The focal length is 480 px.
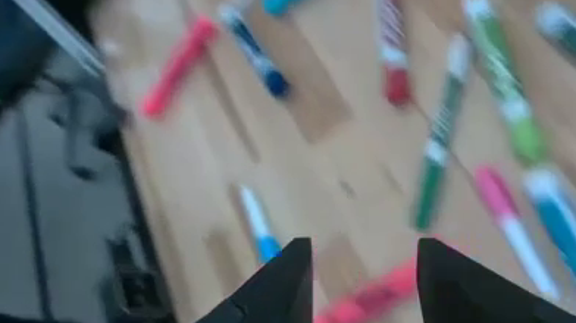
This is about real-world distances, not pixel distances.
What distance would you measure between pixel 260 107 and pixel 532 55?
0.222 metres

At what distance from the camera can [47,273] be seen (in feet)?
6.718

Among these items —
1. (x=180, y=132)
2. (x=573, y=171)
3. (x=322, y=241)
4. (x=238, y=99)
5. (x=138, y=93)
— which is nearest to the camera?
(x=573, y=171)

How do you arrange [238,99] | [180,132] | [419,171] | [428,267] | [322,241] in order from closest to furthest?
[428,267] < [419,171] < [322,241] < [238,99] < [180,132]

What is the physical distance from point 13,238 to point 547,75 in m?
2.497

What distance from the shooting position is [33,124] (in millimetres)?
2476

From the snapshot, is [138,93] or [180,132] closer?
[180,132]

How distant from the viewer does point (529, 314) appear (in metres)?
0.066

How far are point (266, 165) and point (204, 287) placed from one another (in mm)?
116

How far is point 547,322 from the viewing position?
0.063 metres

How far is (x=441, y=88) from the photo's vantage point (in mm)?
326

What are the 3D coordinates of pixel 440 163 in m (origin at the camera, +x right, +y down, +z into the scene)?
(0.100, 0.001, 0.306)

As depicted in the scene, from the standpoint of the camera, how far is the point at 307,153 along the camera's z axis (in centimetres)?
38.0

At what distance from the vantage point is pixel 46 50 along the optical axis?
680 mm

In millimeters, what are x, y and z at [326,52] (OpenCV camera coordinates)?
(33, -90, 395)

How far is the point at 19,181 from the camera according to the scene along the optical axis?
240.8 cm

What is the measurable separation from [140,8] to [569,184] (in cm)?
50.8

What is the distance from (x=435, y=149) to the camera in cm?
30.9

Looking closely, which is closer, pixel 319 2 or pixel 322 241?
pixel 322 241

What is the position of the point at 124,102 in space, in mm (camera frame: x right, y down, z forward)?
(-184, -67, 557)

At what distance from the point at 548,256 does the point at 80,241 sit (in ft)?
6.531

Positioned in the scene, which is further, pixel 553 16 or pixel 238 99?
pixel 238 99
